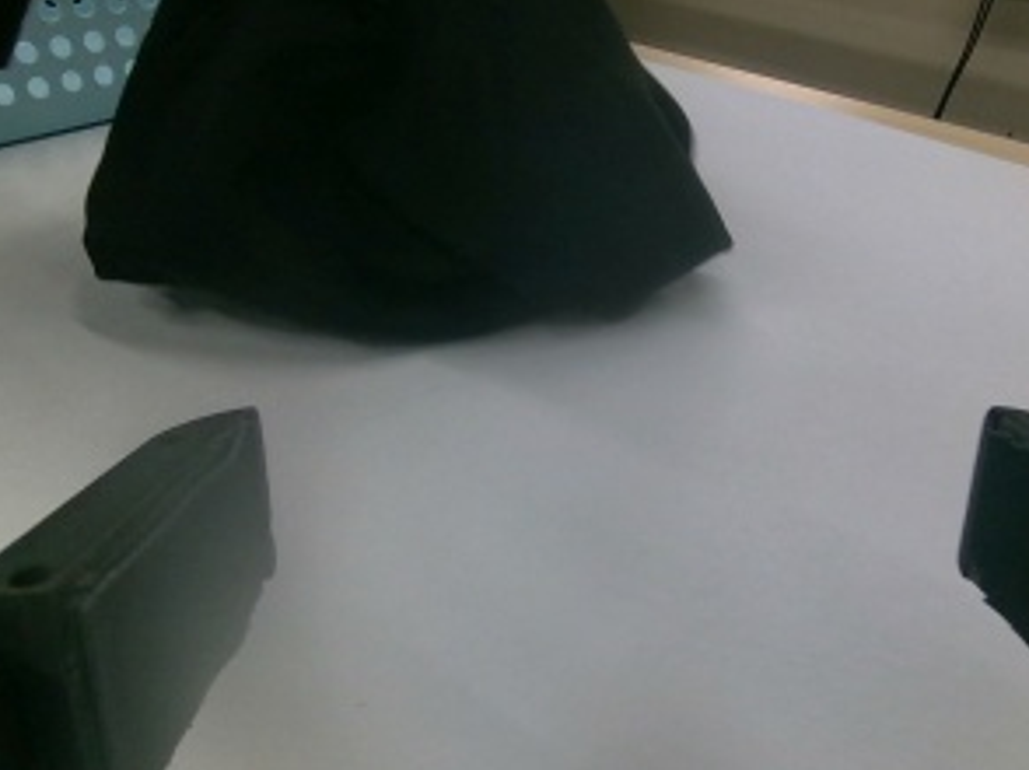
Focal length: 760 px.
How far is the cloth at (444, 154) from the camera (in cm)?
23.0
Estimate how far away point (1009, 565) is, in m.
0.08
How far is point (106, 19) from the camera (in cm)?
35.6
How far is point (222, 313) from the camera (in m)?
0.25
